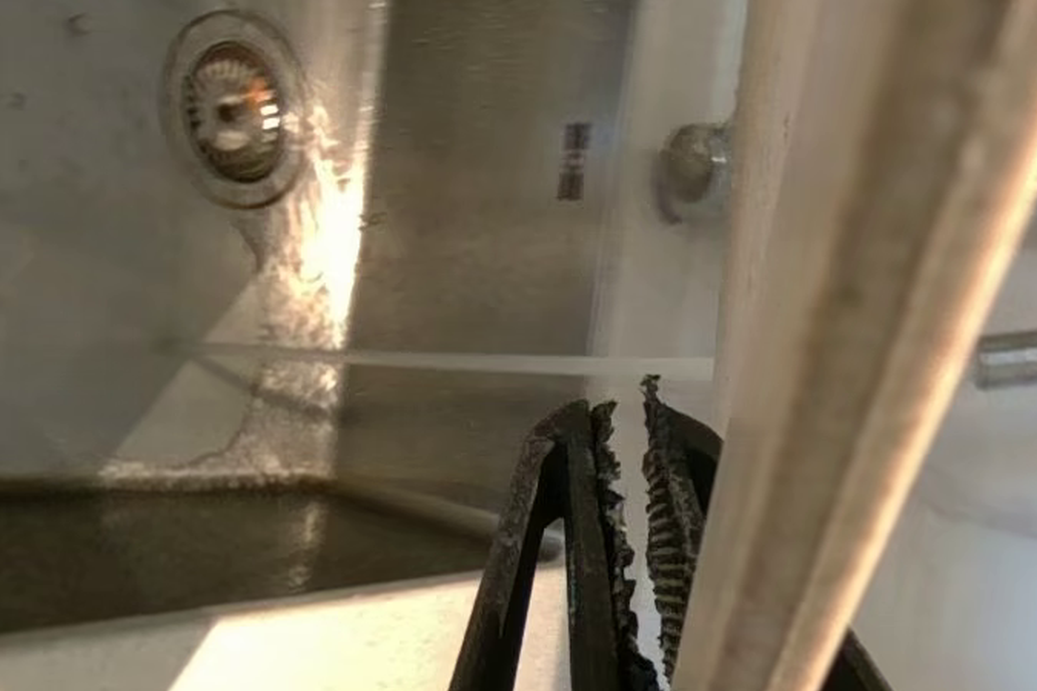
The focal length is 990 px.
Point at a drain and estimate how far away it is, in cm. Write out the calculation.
Pixel: (231, 92)
Opposite edges: (232, 11), (232, 206)
Apparent size = 206 - 11 = 195 px
Real size: about 11.4 cm
Depth = focal length * real size / apparent size = 990 * 11.4 / 195 = 57.9 cm
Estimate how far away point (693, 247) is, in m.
0.67
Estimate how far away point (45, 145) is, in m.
0.50
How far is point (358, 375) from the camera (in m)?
0.68
